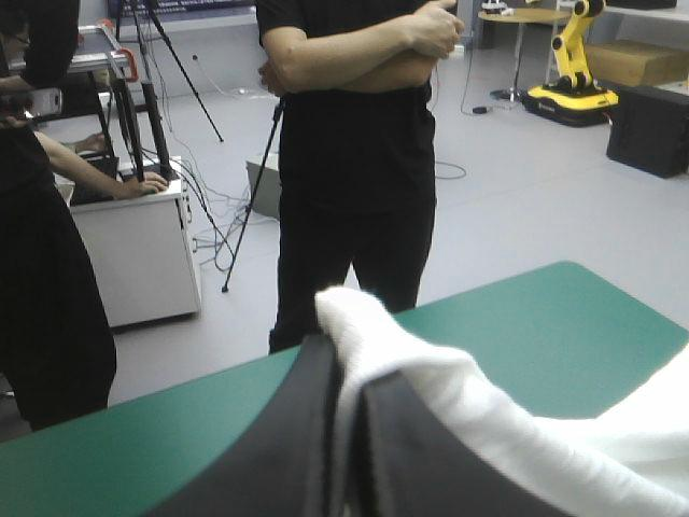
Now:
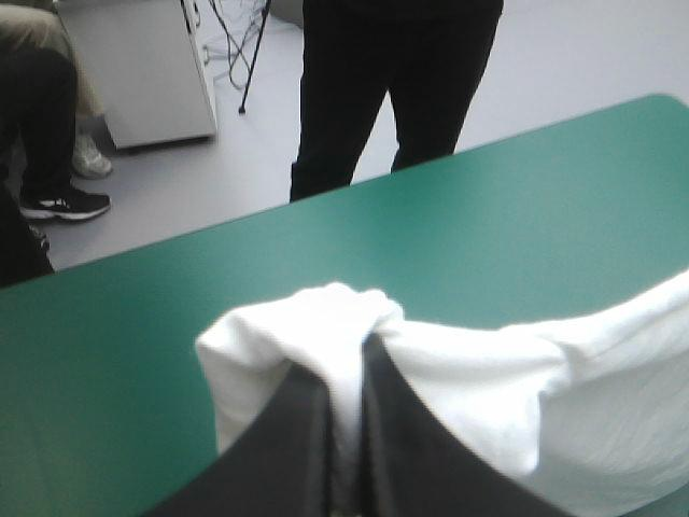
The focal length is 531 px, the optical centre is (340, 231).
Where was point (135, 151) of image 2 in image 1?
[120, 330]
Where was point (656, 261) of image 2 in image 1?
[571, 394]
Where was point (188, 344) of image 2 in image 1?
[177, 488]
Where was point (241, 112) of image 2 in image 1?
[224, 291]
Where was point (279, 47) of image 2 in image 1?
[260, 236]
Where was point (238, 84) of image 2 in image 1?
[222, 267]
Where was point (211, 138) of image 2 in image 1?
[194, 314]
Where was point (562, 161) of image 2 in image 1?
[491, 316]
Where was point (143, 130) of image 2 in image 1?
[132, 312]
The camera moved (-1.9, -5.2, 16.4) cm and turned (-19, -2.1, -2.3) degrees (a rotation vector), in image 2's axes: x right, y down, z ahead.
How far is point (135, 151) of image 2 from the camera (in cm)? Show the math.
Same point in image 1: (120, 330)
Lens distortion: small
Without the rotation = (120, 330) rotated by (19, 2.1, 2.3) degrees = (143, 144)
Shift in x = 143 − 135 = 8 px, too small to triangulate
Depth by eye ≈ 210.7 cm
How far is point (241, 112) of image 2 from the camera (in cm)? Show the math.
Same point in image 1: (224, 291)
Lens distortion: small
Without the rotation = (224, 291) rotated by (19, 2.1, 2.3) degrees = (244, 109)
Shift in x = 244 − 241 = 3 px, too small to triangulate
Depth by eye ≈ 223.5 cm
